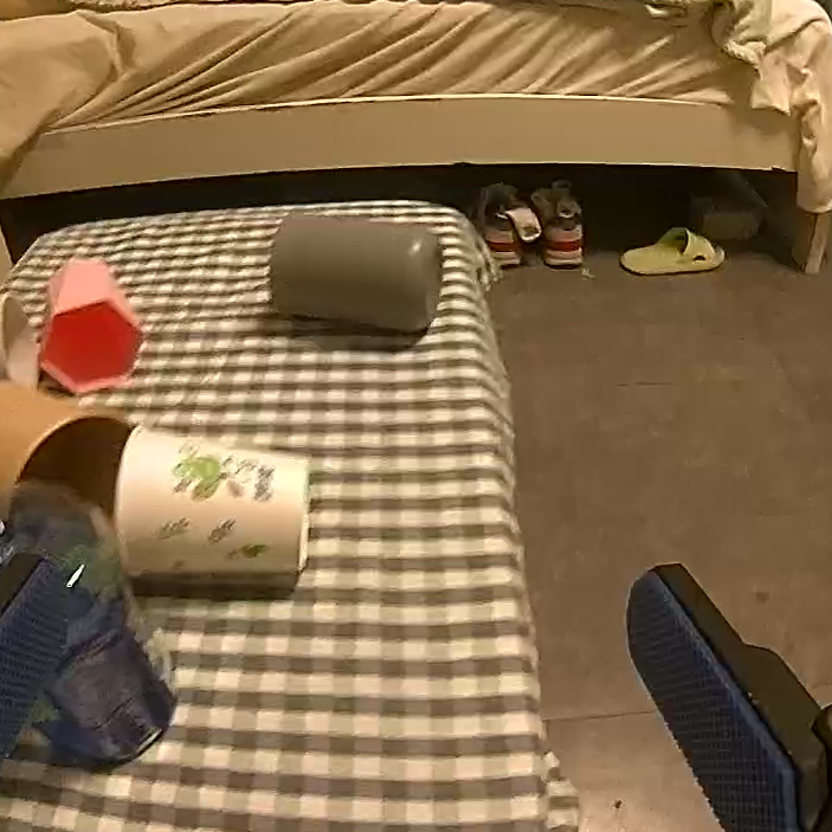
Question: If someone at the camera is told to take the rightmost of the two, which do they pick, the white leaf-printed paper cup located at column 197, row 507 or the brown paper cup located at column 6, row 432?
Answer: the white leaf-printed paper cup

Question: Suppose a light puff of air blows the brown paper cup located at column 6, row 432 slightly toward the camera's right. Do the brown paper cup located at column 6, row 432 and the white leaf-printed paper cup located at column 197, row 507 end up closer together or further apart?
Answer: closer together

